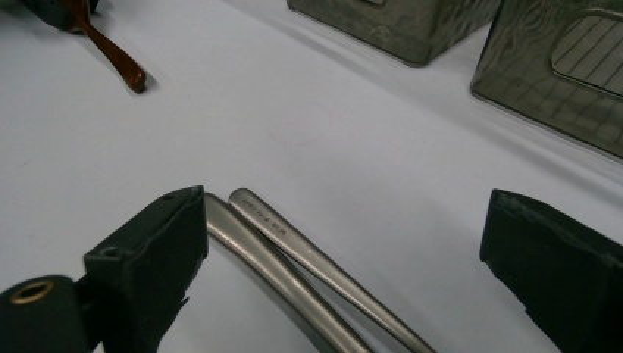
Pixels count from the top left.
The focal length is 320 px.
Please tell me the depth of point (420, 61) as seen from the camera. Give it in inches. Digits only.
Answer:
8.5
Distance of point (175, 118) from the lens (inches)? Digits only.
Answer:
8.0
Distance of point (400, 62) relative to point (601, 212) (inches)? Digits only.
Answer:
5.6
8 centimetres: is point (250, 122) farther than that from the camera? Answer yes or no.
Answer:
Yes.
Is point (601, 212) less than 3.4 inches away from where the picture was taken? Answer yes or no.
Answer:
No.
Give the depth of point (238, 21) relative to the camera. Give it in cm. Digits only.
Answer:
27.8
